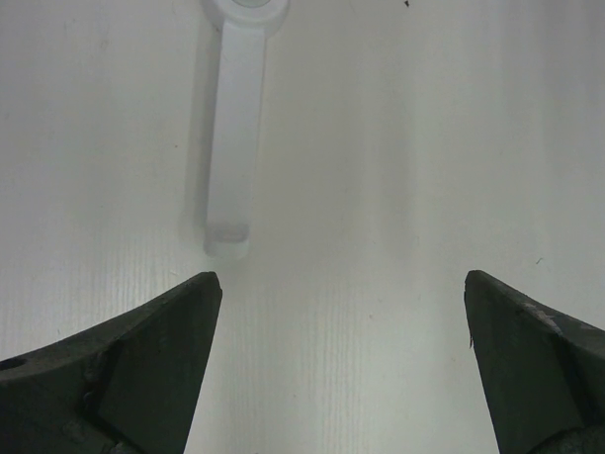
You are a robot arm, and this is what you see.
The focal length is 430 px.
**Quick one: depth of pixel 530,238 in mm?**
361

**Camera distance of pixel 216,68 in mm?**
313

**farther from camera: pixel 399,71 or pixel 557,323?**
pixel 399,71

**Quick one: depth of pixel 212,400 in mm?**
303

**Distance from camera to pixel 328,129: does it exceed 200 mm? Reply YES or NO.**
YES

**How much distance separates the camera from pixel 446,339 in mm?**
340

